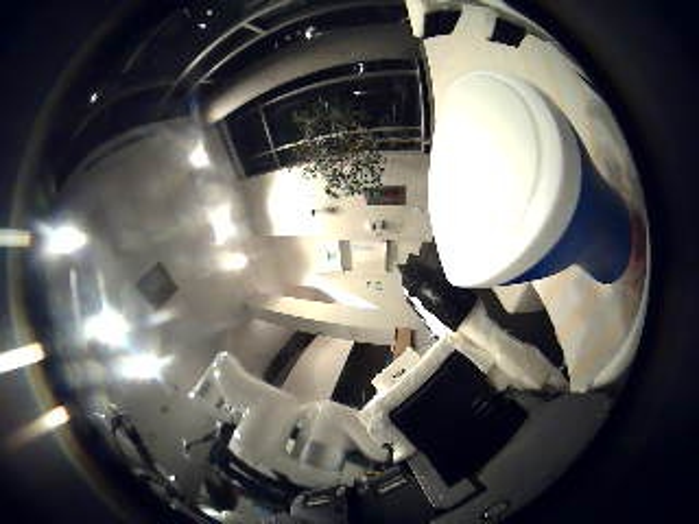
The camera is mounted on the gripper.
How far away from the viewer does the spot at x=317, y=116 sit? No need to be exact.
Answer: It's 1.44 m away.
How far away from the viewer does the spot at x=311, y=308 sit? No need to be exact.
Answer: It's 3.33 m away.
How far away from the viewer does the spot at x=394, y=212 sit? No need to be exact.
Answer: It's 2.90 m away.
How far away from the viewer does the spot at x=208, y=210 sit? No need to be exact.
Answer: It's 2.41 m away.
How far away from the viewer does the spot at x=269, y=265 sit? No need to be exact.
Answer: It's 4.02 m away.
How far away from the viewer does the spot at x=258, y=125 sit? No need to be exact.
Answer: It's 2.46 m away.
